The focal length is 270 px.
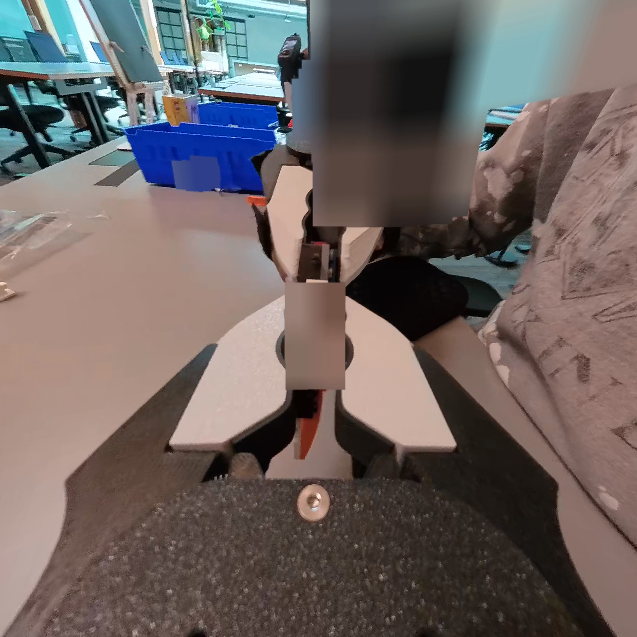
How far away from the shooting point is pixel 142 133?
537 mm

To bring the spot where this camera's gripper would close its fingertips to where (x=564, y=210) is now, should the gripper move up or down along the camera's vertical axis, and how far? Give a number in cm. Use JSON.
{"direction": "up", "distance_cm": 8.3}

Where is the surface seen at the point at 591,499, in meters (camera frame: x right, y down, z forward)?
(0.193, 0.128, 0.189)

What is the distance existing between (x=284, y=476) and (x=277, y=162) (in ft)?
0.710

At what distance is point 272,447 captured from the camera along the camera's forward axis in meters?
0.072

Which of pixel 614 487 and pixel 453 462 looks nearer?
pixel 453 462

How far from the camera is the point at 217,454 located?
6.1 cm

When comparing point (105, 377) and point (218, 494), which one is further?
point (105, 377)

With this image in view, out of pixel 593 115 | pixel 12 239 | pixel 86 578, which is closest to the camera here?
pixel 86 578

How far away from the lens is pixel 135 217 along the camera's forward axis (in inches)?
18.35

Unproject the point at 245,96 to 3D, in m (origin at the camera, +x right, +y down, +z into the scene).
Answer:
(-0.612, -1.847, 2.226)

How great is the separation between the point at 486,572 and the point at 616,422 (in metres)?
0.211

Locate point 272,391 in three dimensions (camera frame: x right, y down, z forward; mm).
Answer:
(-13, 21, 76)

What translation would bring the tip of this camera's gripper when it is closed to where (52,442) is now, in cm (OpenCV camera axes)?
(-18.5, 9.6, 4.4)

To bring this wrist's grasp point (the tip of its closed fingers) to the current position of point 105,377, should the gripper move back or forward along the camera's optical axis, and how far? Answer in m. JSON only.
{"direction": "forward", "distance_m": 0.085}

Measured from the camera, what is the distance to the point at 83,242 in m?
0.387

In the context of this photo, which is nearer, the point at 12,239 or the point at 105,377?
the point at 105,377

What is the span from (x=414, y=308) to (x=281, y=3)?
7375 millimetres

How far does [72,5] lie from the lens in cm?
407.7

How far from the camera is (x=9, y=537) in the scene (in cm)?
14.9

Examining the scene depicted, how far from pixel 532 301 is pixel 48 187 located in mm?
849

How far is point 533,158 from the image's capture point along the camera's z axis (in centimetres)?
27.9

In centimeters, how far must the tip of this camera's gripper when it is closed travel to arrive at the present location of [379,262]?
25.1

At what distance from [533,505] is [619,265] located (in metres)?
0.219

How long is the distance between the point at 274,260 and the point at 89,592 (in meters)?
0.142

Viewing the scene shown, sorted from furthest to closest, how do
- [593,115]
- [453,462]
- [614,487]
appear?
[593,115] → [614,487] → [453,462]

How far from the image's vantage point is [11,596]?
0.437 feet
